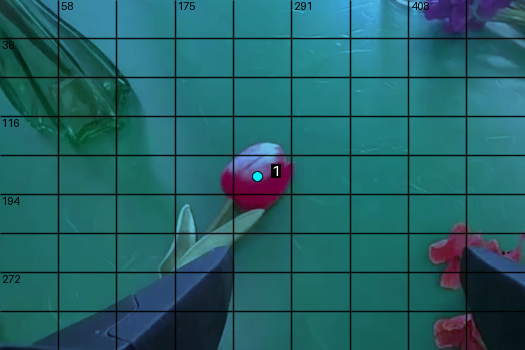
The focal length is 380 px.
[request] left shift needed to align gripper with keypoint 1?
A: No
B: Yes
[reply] B
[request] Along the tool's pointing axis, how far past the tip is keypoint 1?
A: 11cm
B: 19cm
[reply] A
